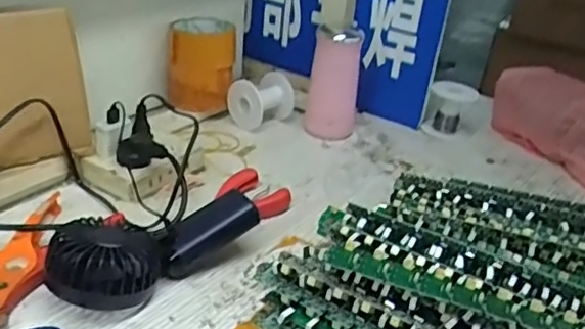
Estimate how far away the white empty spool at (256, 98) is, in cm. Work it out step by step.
Endpoints: (228, 111), (293, 89)
Physical size ~ 9.2 cm
Size in the image = sqrt((293 - 228)**2 + (111 - 89)**2) = 69 px
Focal length ~ 610 px
Depth = focal length * physical size / size in the image = 610 * 9.2 / 69 = 81.3 cm
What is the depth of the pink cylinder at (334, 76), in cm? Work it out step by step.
Endpoints: (339, 33), (327, 140)
Physical size ~ 14.0 cm
Size in the image = sqrt((339 - 327)**2 + (140 - 33)**2) = 108 px
Depth = focal length * physical size / size in the image = 610 * 14.0 / 108 = 79.1 cm
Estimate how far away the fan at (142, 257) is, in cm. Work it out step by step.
Endpoints: (46, 261), (259, 221)
Physical size ~ 18.7 cm
Size in the image = sqrt((259 - 46)**2 + (261 - 221)**2) = 217 px
Depth = focal length * physical size / size in the image = 610 * 18.7 / 217 = 52.6 cm
